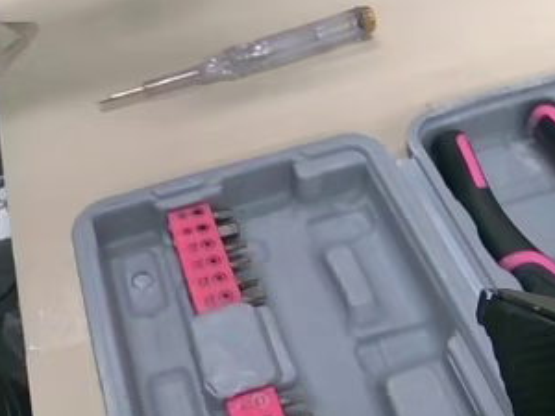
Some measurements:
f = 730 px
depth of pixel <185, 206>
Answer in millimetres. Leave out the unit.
265
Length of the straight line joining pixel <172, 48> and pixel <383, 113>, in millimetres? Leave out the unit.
107
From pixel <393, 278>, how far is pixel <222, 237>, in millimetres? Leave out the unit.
60
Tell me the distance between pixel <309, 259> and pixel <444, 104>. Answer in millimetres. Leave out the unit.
101
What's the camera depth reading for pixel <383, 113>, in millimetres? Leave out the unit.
314
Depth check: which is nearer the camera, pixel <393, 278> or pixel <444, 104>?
pixel <393, 278>
